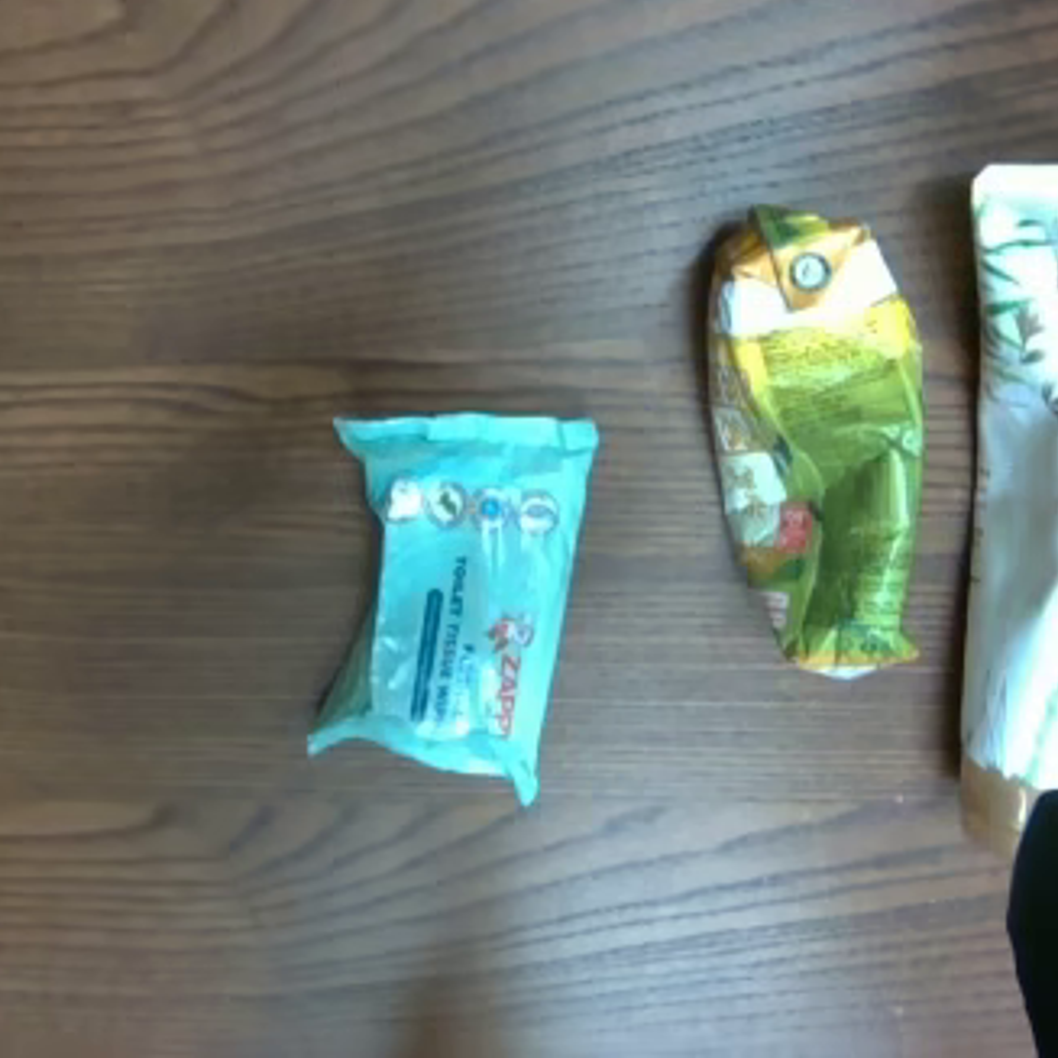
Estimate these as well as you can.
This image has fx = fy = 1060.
In a horizontally flipped copy of this photo, is the green packet near <813, 334> to the right or left of the white tube?
right
From the point of view of a person staring straight into this camera, is the white tube toward their right or left?
left
Rotate the picture so its right edge becomes the top. Is the teal packet near <477, 477> now below or above the green packet near <813, 334>?
below
Which of the green packet near <813, 334> or the white tube would a wiper moving downward from the image's top border reach sooner?
the green packet
Using the usual image convention with the origin at the top-left corner, which has a greater row index: the white tube or the teal packet near <477, 477>?
the white tube
